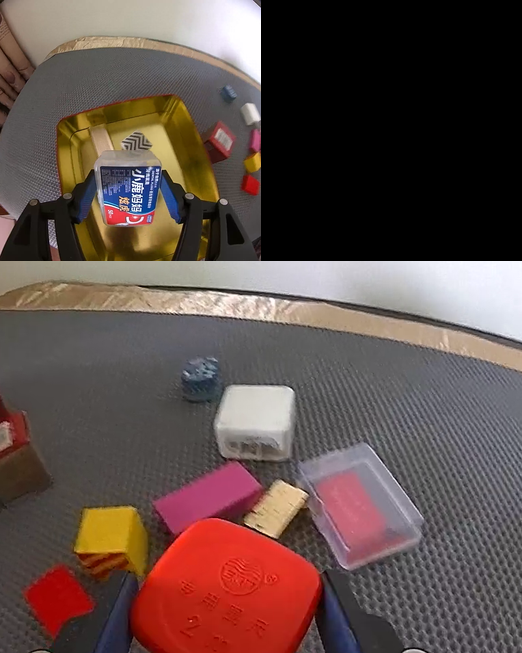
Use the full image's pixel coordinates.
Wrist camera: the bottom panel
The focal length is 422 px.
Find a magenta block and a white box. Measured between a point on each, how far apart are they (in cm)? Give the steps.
Magenta block: at (208, 496), depth ≈ 24.7 cm
White box: at (256, 421), depth ≈ 27.1 cm
Gap in the image plane ≈ 5.5 cm
Depth gap = 27.1 − 24.7 = 2.4 cm
Straight-line distance = √(gap in the image plane² + depth gap²) = √(5.5² + 2.4²) = 6.0 cm
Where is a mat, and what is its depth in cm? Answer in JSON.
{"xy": [501, 587], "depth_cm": 19.5}
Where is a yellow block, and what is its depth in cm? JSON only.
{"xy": [110, 539], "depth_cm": 21.5}
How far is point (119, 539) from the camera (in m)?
0.215
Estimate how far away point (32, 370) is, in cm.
43.6
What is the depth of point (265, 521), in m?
0.224
